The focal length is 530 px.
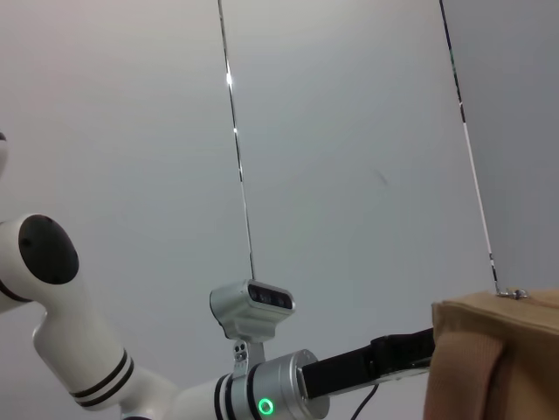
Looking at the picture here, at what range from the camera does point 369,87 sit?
95.3 centimetres

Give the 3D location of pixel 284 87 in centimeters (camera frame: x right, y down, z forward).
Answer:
(-0.2, -21.5, 91.8)

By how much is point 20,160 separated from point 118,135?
0.14 m

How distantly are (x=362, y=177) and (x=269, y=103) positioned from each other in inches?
8.09

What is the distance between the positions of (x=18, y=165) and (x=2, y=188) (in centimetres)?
4.0

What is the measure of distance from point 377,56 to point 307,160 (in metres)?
0.24

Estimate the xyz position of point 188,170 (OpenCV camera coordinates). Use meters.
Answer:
(-0.157, -0.066, 0.851)

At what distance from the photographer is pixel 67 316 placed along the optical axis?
479mm

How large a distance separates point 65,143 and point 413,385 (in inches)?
26.52

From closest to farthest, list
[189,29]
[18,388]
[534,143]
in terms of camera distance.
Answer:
1. [18,388]
2. [534,143]
3. [189,29]

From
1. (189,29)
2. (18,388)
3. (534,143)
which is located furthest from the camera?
(189,29)

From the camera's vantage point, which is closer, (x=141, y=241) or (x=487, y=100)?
(x=141, y=241)

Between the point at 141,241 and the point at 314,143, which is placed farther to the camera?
the point at 314,143

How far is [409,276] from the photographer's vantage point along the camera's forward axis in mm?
908

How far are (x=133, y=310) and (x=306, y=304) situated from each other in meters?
0.27

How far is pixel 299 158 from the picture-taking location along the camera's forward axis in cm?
90.2

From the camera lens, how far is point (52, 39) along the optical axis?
83.0 centimetres

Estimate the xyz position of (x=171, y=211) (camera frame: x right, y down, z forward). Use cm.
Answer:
(-17.9, 0.0, 83.2)

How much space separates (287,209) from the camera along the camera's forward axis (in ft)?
2.89

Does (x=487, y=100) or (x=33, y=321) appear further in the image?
(x=487, y=100)

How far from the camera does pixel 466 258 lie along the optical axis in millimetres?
937

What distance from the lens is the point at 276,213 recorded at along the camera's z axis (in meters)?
0.88

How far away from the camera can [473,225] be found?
0.95 m
